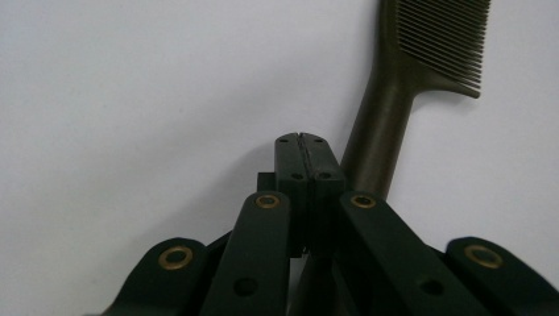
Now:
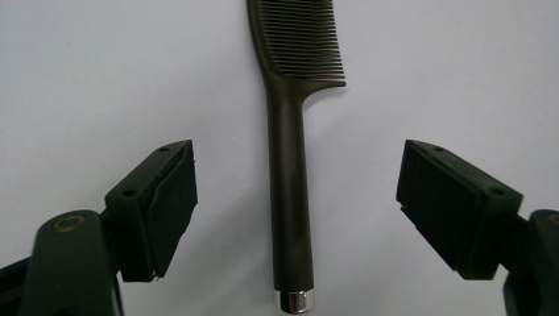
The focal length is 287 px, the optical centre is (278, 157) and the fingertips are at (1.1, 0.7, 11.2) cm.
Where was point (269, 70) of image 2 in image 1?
[387, 41]
